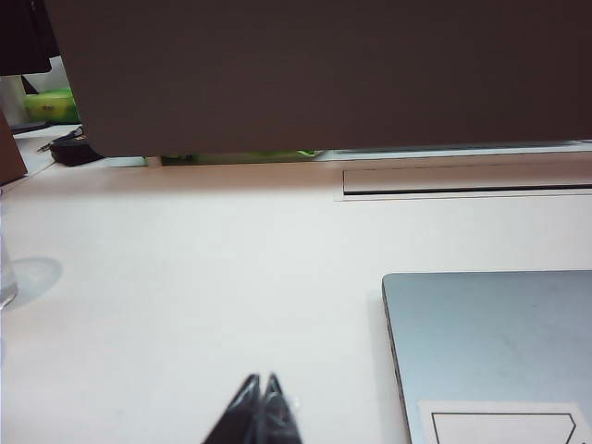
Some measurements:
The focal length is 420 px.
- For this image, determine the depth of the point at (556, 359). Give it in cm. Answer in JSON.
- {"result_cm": 27.4}
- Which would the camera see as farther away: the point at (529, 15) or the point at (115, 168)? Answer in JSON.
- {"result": "point at (115, 168)"}
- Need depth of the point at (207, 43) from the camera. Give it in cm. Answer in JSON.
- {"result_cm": 60.7}
